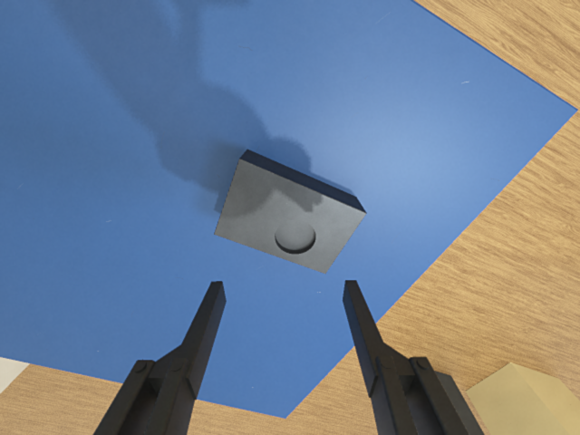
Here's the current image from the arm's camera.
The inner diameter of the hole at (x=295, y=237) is 4.2 centimeters.
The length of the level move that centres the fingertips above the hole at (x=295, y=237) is 2.1 centimeters.
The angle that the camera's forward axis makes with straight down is 28 degrees.
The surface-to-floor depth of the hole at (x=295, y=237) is 0.7 centimeters.
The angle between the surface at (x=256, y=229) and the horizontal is 0 degrees.
